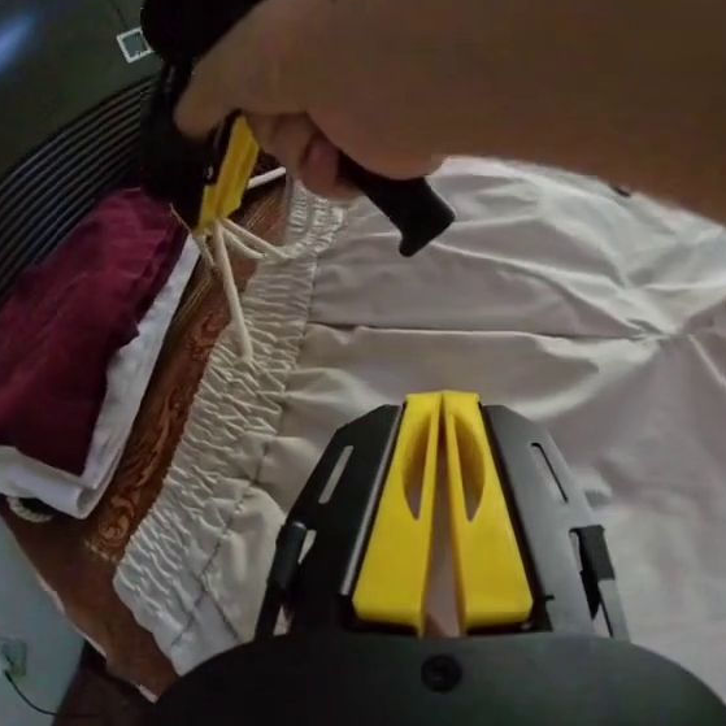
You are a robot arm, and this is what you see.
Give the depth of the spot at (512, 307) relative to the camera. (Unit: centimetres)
24 centimetres
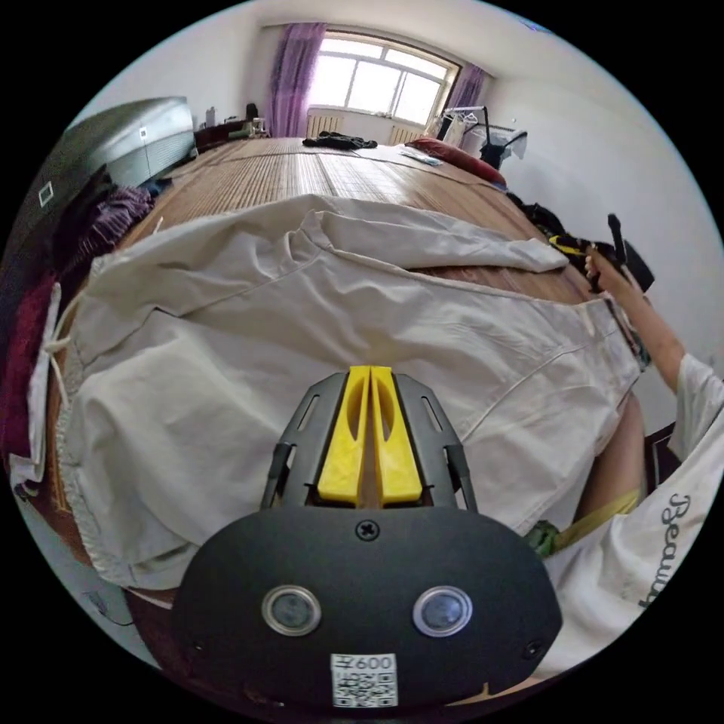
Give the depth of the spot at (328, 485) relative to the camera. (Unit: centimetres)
6 centimetres
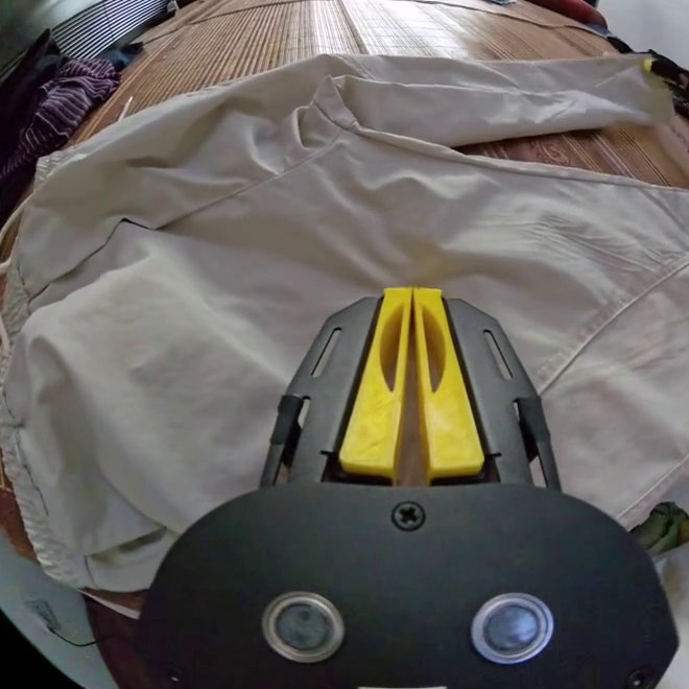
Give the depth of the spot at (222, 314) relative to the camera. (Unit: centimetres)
17 centimetres
